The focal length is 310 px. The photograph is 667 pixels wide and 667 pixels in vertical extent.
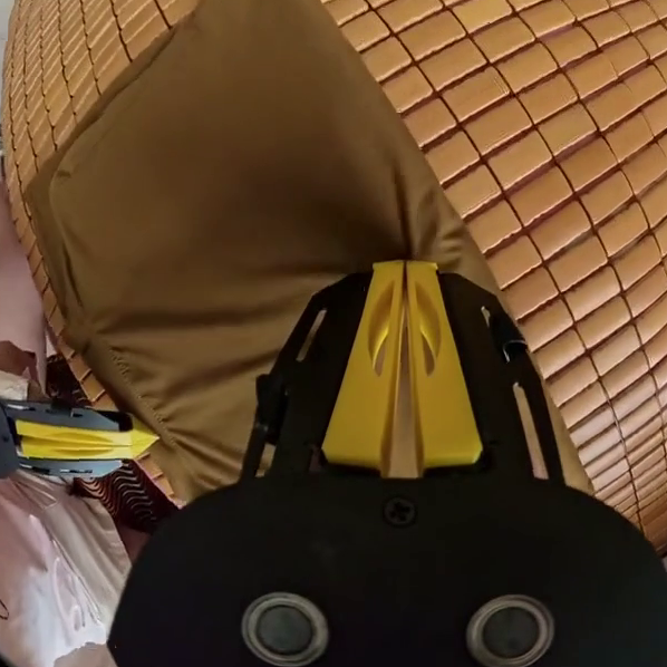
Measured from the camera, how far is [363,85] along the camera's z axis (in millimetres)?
126

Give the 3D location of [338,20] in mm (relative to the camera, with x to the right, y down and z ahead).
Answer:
(-8, -166, 115)

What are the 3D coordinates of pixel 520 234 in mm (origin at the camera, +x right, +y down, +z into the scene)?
(96, -49, 135)

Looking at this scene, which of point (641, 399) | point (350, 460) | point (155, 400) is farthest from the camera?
point (155, 400)

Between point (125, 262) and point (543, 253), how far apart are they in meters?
0.260

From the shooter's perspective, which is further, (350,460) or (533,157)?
(533,157)

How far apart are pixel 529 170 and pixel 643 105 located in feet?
0.314

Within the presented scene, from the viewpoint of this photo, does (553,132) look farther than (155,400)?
No

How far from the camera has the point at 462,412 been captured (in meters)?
0.067

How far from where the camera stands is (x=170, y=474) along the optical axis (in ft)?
0.831

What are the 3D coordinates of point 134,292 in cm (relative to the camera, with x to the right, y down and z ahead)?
(-13.7, -2.1, 19.5)

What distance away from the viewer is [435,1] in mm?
99

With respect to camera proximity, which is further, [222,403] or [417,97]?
[222,403]

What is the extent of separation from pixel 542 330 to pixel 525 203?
0.072m

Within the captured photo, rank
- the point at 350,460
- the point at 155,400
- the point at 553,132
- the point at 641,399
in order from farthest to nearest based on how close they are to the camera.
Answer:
the point at 155,400 → the point at 641,399 → the point at 553,132 → the point at 350,460

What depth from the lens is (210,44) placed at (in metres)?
0.132

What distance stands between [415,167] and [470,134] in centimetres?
3.5

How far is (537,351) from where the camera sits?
0.156 meters

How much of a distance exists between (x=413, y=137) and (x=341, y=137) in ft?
0.121

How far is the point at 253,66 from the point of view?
0.133m

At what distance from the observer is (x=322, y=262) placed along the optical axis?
160 mm

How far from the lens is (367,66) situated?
12.2 cm

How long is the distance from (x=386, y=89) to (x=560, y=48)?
4.21 inches
